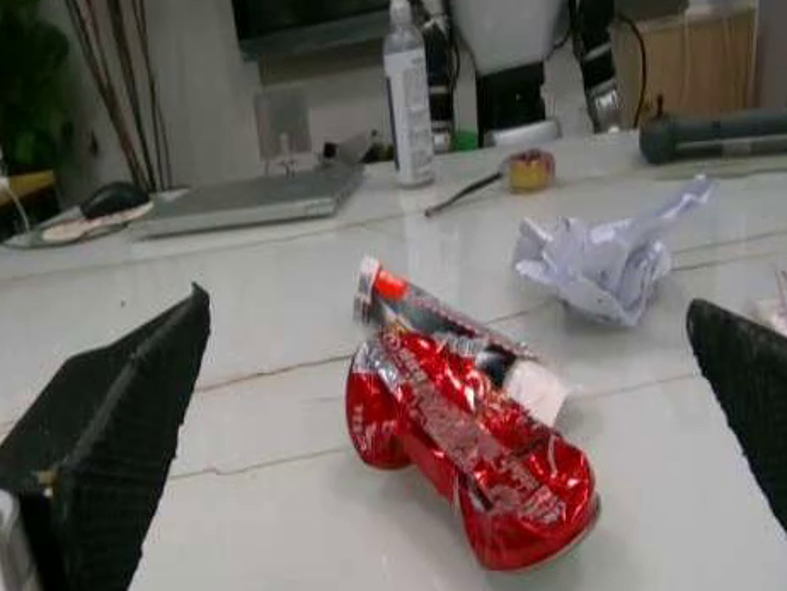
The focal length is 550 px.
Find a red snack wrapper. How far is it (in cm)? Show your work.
Location: (425, 409)
Edges: (356, 353), (573, 544)
Span in pixels = sqrt((573 - 356)**2 + (544 - 353)**2) = 289 px
Real span ~ 12.7 cm
Depth = focal length * real span / span in pixels = 550 * 12.7 / 289 = 24.2 cm
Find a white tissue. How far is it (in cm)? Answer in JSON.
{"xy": [603, 268], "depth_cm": 35.1}
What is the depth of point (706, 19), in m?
1.89
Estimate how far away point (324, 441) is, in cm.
32.9
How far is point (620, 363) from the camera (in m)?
0.34
